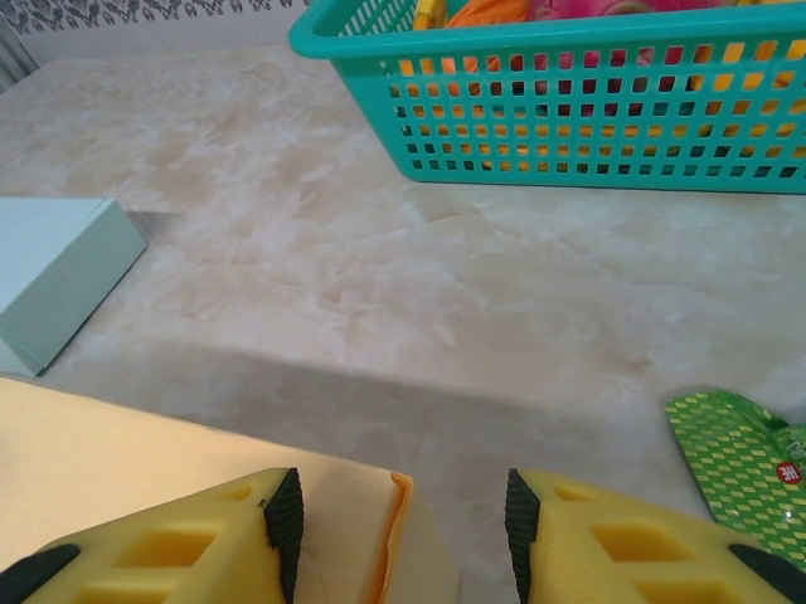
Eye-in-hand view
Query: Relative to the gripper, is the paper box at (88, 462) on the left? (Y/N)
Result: Y.
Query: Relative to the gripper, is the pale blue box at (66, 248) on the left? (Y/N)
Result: Y.
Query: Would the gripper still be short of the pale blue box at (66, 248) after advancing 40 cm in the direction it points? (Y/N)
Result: N.
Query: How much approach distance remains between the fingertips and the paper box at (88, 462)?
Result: Around 2.1 cm.
